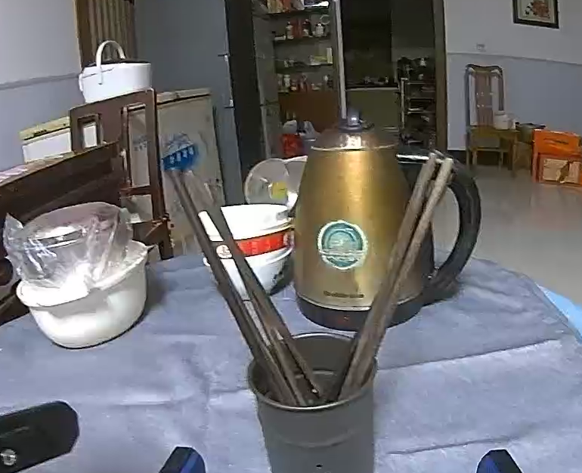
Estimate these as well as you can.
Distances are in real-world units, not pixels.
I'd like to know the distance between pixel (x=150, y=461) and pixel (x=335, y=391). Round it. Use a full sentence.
From pixel (x=150, y=461) to pixel (x=335, y=391) it is 18 cm.
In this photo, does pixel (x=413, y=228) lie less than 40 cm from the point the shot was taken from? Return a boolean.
True
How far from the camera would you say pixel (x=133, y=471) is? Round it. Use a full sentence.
From the viewpoint of this photo, pixel (x=133, y=471) is 33 cm away.
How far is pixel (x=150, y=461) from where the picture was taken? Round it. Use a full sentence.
Relative to the camera, pixel (x=150, y=461) sits at a depth of 34 cm.
